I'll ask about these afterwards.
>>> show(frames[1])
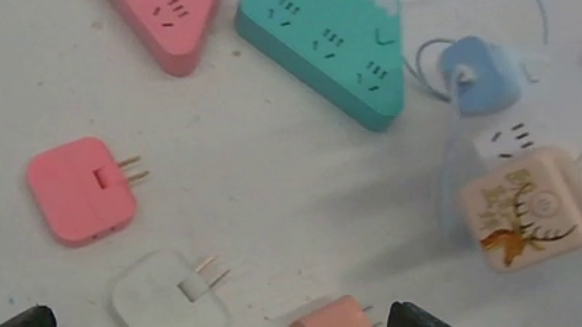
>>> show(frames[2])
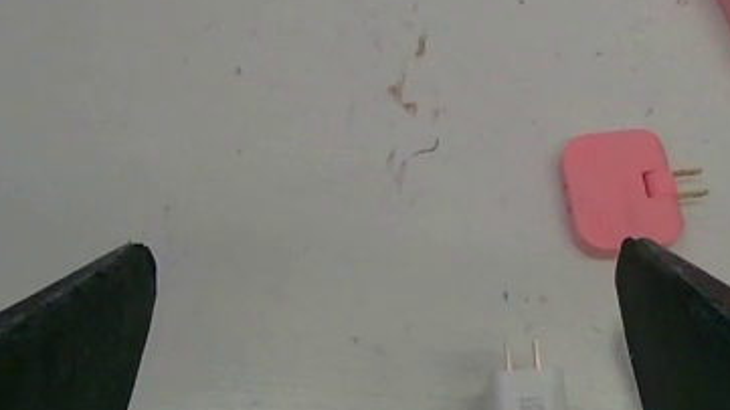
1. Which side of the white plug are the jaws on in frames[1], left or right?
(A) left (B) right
B
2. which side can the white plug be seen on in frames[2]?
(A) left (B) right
B
